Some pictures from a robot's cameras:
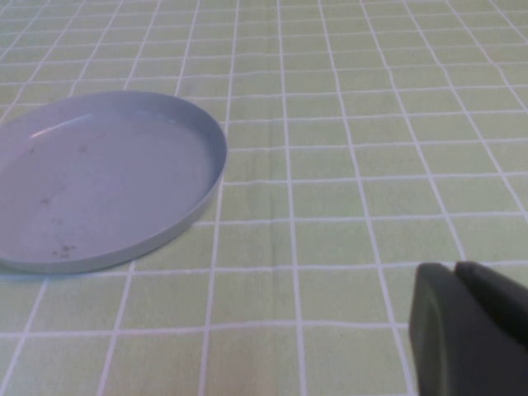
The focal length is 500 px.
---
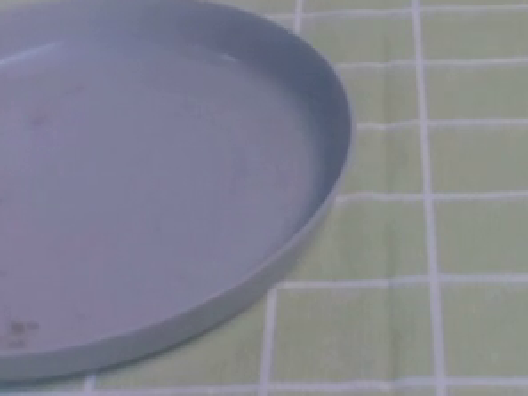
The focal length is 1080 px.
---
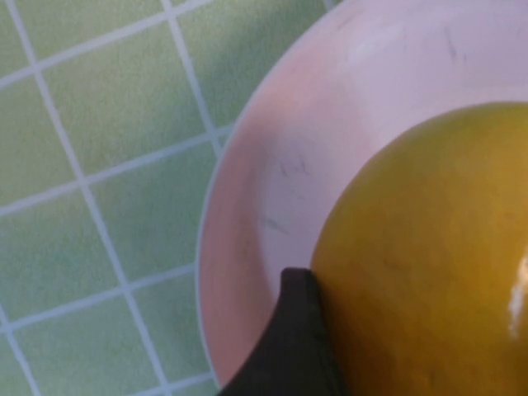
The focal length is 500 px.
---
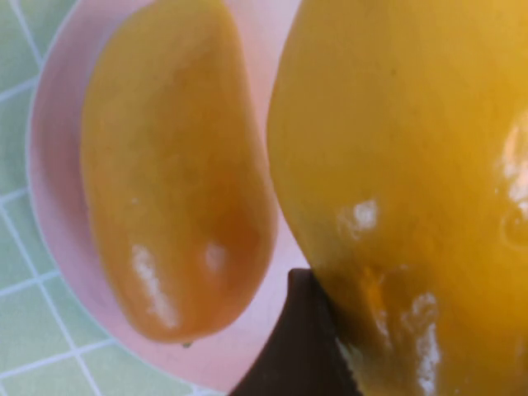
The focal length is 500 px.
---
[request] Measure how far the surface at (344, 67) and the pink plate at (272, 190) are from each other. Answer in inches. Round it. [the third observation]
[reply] about 2 inches
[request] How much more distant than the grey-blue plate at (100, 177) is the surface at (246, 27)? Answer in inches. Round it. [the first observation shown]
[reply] about 8 inches
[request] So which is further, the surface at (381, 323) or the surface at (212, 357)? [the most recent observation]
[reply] the surface at (212, 357)
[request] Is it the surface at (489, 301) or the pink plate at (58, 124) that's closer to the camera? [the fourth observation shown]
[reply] the surface at (489, 301)
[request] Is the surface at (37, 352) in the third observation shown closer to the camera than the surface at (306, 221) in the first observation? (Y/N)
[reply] Y
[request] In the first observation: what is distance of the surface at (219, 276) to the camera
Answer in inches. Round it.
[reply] about 12 inches
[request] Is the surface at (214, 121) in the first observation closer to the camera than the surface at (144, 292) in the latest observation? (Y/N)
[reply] N
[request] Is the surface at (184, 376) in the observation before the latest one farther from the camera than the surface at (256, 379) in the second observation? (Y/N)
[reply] N
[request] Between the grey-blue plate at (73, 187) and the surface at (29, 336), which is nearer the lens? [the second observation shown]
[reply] the surface at (29, 336)
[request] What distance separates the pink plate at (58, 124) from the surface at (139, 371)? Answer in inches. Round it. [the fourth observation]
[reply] about 5 inches
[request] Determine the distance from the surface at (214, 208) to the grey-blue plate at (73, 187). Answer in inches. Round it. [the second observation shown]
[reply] about 2 inches
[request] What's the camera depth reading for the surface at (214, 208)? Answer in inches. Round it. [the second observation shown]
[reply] about 14 inches
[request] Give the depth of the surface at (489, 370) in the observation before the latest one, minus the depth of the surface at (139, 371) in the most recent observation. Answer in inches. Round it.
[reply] -6 inches
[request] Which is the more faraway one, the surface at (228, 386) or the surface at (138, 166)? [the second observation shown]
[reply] the surface at (138, 166)
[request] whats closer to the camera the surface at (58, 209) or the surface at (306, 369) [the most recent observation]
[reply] the surface at (306, 369)
